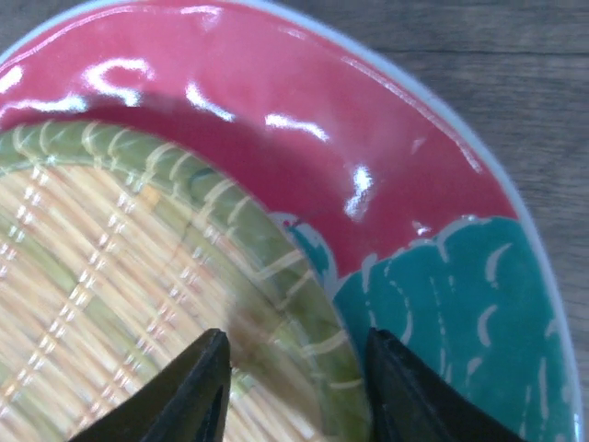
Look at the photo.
Q: Determine whether the spot at x=281, y=374 is positioned at a distance of less than 5 cm from the camera.
A: No
B: Yes
A: A
Q: What depth would a depth sensor at the camera report for the spot at x=464, y=351?
A: 8 cm
B: 13 cm
C: 5 cm
A: A
Q: Looking at this photo, what's the depth of the spot at x=28, y=360?
A: 19 cm
B: 12 cm
A: B
Q: Estimate the real-world distance between the spot at x=464, y=351 and the spot at x=28, y=360.
A: 9 cm
B: 6 cm
C: 14 cm
A: C
